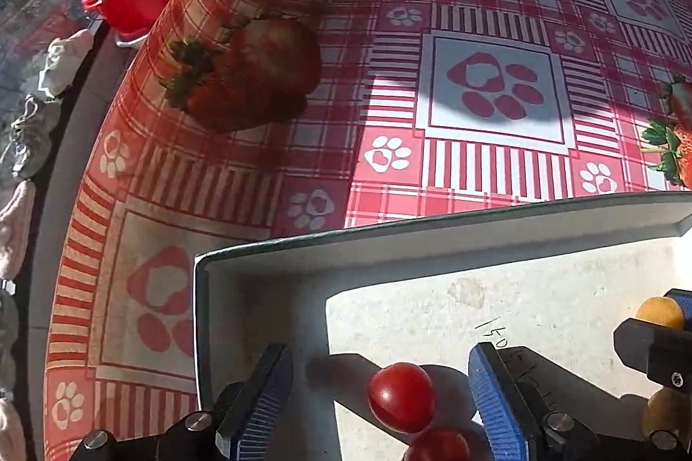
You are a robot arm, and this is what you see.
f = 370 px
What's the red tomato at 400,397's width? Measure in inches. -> Approximately 0.9 in
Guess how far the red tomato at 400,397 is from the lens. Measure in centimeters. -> Approximately 11.0 cm
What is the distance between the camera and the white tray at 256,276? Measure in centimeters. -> Approximately 12.9 cm
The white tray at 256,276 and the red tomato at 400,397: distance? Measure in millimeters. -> Approximately 66 mm
